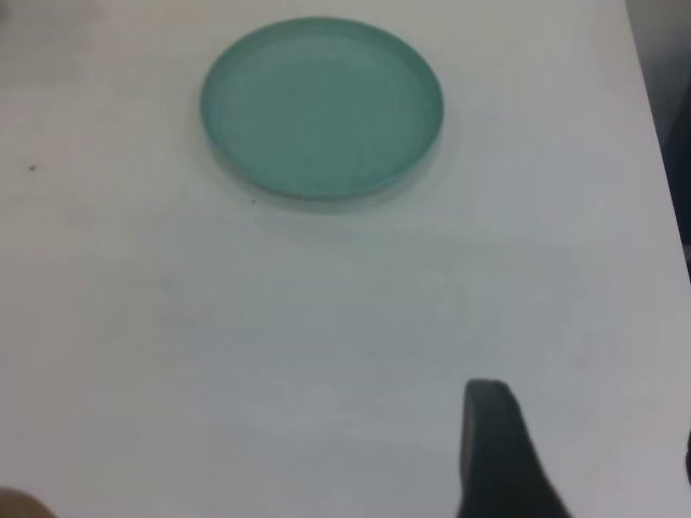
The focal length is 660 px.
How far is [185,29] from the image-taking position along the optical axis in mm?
624

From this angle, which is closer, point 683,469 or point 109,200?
point 683,469

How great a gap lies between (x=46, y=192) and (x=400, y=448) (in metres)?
0.34

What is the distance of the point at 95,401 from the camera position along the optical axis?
1.435ft

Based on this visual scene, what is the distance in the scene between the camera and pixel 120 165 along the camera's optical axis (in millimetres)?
538

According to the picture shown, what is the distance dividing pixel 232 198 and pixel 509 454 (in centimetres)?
45.0

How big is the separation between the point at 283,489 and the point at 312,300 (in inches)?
5.28

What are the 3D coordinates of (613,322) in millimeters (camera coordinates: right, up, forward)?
(199, -42, 481)

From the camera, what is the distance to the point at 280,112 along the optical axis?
0.57m

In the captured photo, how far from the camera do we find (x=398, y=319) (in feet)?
1.56

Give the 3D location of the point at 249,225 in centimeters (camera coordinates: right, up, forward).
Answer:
(-7.0, 3.1, 51.4)

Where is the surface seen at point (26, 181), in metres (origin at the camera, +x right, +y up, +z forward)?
(-0.249, 0.066, 0.526)

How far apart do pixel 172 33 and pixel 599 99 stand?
1.303ft

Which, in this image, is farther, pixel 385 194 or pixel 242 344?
pixel 385 194

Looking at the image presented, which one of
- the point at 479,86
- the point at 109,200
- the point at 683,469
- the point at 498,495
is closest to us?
the point at 498,495

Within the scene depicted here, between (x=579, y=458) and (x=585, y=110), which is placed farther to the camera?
(x=585, y=110)

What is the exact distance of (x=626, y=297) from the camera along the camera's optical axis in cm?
49.2

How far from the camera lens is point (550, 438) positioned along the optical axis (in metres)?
0.44

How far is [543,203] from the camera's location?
53.4 cm

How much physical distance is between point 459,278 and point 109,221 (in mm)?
272

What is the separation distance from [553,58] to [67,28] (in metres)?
0.46

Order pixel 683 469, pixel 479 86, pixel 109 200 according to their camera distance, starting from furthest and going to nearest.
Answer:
1. pixel 479 86
2. pixel 109 200
3. pixel 683 469

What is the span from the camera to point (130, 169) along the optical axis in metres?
0.54
